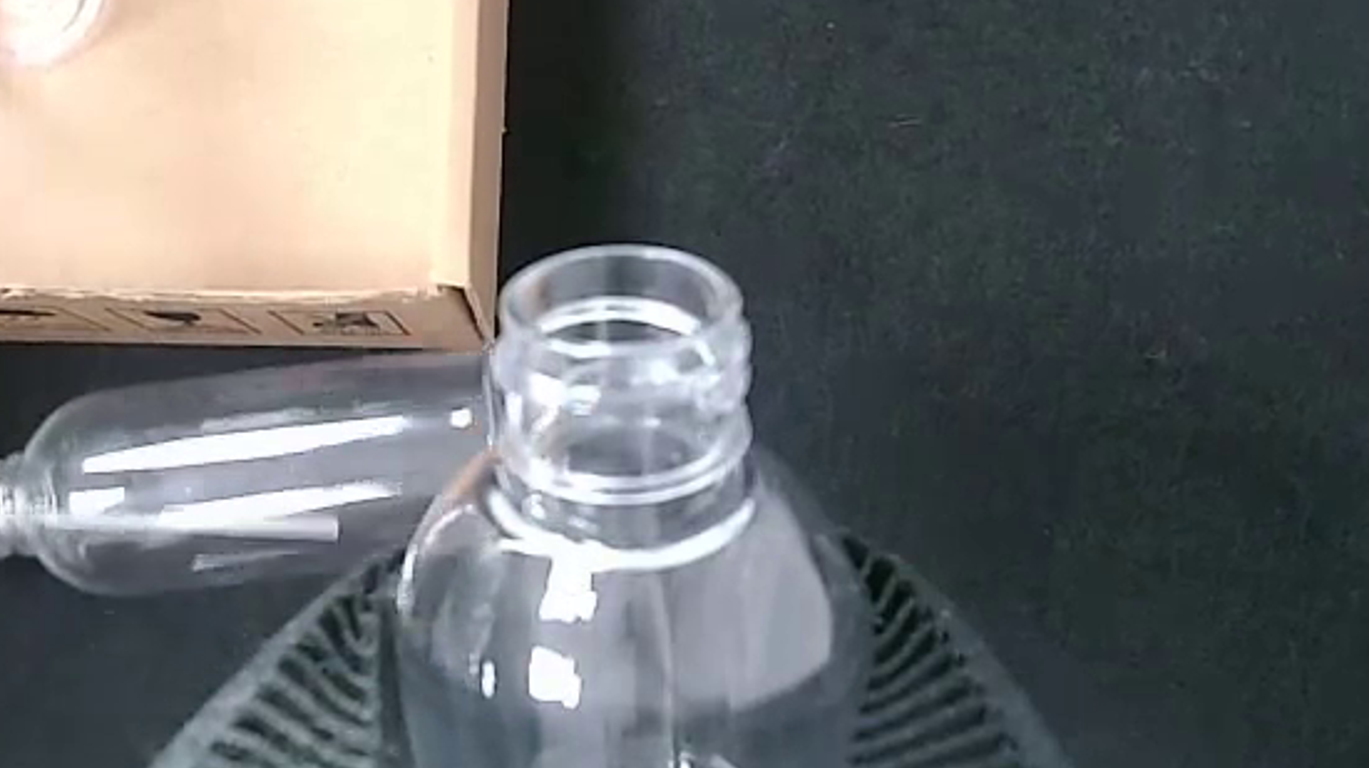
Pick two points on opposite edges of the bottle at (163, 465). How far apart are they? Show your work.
Actual span ≈ 4.6 cm
Edge pixels: (154, 385), (178, 587)
Span in the image = √((178 - 154)² + (587 - 385)²) = 203 px
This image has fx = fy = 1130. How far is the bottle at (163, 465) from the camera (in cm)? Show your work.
Depth = focal length · actual span / span in the image = 1130 · 4.6 / 203 = 25.6 cm
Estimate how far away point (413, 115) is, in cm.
26.7
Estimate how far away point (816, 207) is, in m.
0.259
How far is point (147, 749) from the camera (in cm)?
24.4
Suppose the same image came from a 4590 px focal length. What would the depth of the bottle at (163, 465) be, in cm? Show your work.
Depth = focal length · actual span / span in the image = 4590 · 4.6 / 203 = 104.0 cm
